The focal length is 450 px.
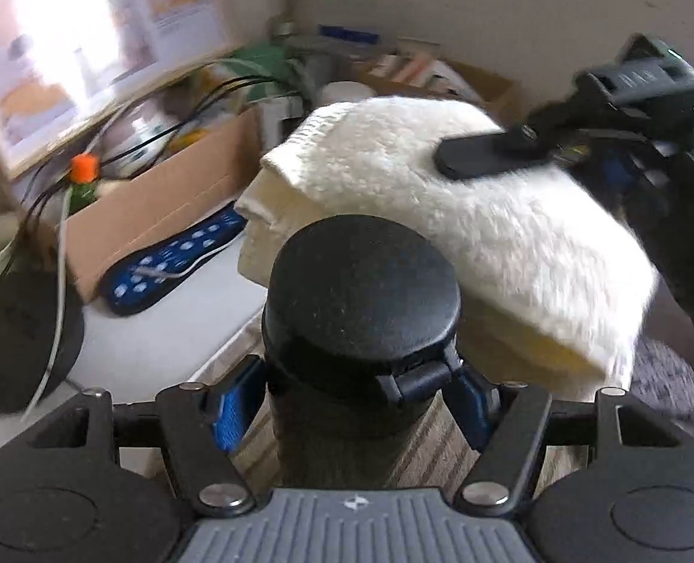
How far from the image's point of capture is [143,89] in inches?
18.21

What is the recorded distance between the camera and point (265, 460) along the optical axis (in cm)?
29.6

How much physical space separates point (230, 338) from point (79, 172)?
201 millimetres

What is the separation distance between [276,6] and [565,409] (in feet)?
2.511

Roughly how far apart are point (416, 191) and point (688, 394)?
67.9cm

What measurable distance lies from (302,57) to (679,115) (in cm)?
56.8

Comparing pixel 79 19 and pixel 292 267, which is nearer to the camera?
pixel 292 267

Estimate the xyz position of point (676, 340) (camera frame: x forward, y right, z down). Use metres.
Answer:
(0.581, 0.536, 0.105)

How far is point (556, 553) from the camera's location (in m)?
0.047

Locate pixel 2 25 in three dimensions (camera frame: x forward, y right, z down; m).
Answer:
(0.298, -0.358, -0.255)

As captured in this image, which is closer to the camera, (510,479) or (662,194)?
(510,479)

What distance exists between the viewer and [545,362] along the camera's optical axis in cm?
15.1

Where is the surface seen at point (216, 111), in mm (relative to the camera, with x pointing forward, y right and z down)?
(508, -162, -207)

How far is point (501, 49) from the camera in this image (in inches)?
20.54

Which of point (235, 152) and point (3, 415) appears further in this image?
point (235, 152)

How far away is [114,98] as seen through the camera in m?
0.440

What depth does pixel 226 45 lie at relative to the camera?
53.9cm

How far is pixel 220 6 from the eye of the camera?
50.7 cm

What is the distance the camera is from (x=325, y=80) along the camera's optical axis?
1.980 ft

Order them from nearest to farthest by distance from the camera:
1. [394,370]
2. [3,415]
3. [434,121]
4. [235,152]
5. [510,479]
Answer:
[510,479] < [394,370] < [434,121] < [3,415] < [235,152]

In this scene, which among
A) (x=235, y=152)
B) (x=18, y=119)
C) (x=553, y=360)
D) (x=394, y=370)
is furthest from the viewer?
(x=235, y=152)

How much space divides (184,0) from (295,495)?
0.595 m

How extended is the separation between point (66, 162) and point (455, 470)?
49.5cm
